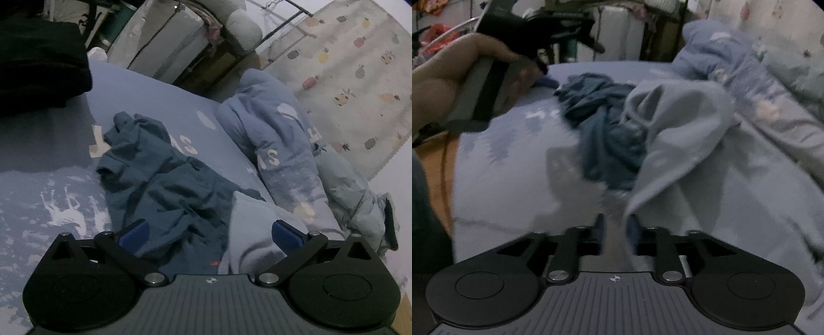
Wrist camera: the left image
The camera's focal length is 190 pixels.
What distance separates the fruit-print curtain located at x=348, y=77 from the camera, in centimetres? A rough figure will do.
roughly 86 cm
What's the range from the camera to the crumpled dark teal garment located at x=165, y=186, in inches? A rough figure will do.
roughly 11 in
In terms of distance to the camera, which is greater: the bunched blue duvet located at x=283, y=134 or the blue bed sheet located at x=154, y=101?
the bunched blue duvet
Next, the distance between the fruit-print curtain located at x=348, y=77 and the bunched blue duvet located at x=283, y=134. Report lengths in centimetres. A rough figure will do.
roughly 79 cm
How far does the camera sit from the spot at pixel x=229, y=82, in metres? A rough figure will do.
roughly 1.15 m
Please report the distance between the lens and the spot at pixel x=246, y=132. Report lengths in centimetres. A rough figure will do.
roughly 68 cm
